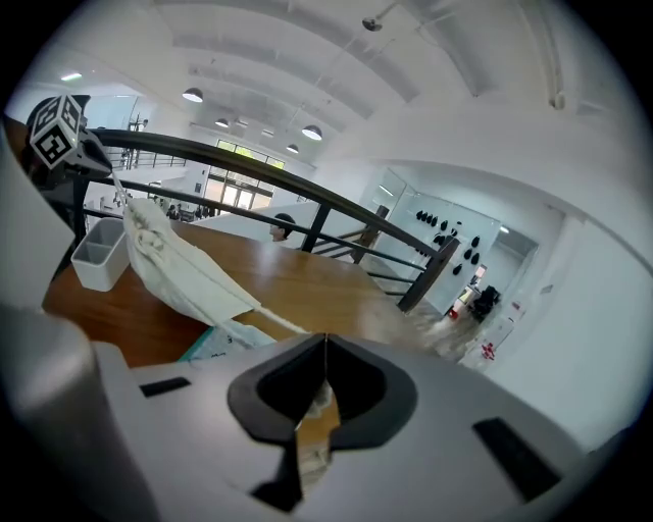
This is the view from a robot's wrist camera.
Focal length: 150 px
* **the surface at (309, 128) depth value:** 297 centimetres.
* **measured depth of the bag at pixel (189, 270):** 25 centimetres.
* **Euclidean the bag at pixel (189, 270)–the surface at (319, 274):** 39 centimetres.
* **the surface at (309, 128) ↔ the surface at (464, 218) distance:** 413 centimetres.
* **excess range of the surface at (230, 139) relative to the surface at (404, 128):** 240 centimetres.
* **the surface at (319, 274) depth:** 55 centimetres.
